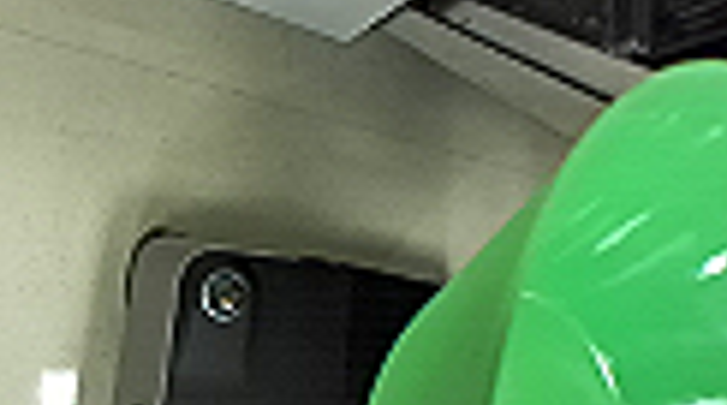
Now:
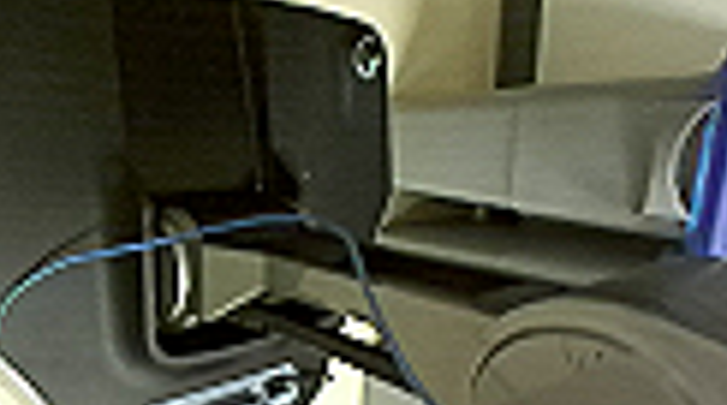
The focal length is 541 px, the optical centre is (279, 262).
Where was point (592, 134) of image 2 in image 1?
out of view
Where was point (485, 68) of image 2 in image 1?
hidden
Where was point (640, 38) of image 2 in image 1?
out of view
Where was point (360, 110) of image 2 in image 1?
hidden
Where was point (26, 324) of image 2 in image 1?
out of view
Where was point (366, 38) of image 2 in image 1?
hidden
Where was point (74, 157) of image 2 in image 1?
out of view
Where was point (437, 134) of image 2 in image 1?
hidden
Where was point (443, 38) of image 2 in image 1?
hidden
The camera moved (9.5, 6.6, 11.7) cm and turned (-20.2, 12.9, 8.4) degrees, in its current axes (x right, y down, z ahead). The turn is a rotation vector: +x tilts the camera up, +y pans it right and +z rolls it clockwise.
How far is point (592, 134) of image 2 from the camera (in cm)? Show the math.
Same point in image 1: out of view, so can't triangulate
Depth by eye ≈ 85.0 cm
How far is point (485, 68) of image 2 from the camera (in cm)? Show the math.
Same point in image 1: hidden, so can't triangulate
Depth by eye ≈ 141.9 cm
